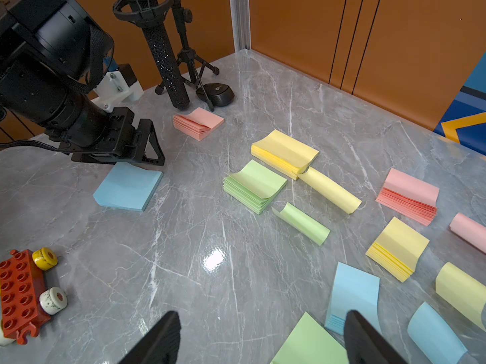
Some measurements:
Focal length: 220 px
Question: In the image, to point at the flat green page seen at (x=309, y=359), up or down for the end effector?
Answer: down

Question: Compute the distance along the gripper's forward axis from the finger tips to the yellow page seen at (x=328, y=189). A rough figure will do.
Answer: 11 inches

Question: How much reach is still needed along the approach axis to get level with the pink page seen at (x=482, y=238)? A rough figure will do.
Answer: 7 inches

Question: Teleop check — nudging the hand 2 inches forward, would it still be short of the flat green page seen at (x=309, y=359)? Answer yes or no.
Answer: yes

Question: The flat green page seen at (x=309, y=359) right of the gripper? Answer yes or no.
Answer: yes

Question: Which direction and how far sideways to align the fingertips with the yellow page seen at (x=328, y=189)? A rough figure will do.
Answer: 4 inches to the right

